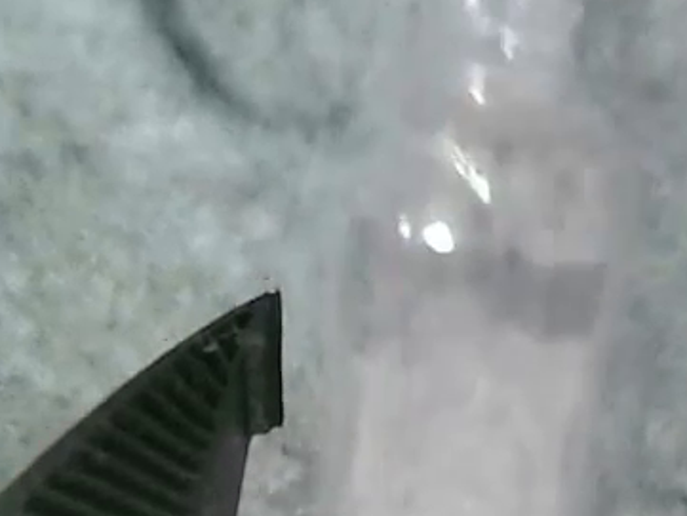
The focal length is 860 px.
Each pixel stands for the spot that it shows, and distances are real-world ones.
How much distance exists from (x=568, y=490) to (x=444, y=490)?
0.079ft

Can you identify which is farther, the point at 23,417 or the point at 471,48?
the point at 23,417

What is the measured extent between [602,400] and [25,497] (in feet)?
0.346

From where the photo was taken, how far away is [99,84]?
0.135m

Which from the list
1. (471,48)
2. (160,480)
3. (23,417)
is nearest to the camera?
(160,480)

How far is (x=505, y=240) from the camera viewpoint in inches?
5.73

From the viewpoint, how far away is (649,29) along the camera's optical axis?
4.99 inches

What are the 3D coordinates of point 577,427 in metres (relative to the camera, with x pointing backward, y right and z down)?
(-0.164, 0.044, 0.032)

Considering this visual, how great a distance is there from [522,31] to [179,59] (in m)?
0.053

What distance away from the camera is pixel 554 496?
17.2 centimetres

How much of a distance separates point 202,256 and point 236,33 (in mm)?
41

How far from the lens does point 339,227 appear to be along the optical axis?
14.7 centimetres

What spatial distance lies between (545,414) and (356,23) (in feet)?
0.268

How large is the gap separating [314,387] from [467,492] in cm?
3.8

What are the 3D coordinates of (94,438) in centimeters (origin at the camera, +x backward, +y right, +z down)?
(-10.1, -2.8, 2.0)

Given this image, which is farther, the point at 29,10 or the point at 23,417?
the point at 23,417

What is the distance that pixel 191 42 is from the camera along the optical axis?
0.132 meters

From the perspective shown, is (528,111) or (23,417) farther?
(23,417)

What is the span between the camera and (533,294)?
5.92 inches

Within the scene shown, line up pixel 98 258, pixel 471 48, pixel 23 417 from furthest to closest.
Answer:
pixel 23 417
pixel 98 258
pixel 471 48

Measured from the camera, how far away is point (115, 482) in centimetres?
9.5

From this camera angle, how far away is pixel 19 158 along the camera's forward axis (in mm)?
145

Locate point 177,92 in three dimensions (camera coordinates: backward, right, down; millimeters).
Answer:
(-135, -26, -26)
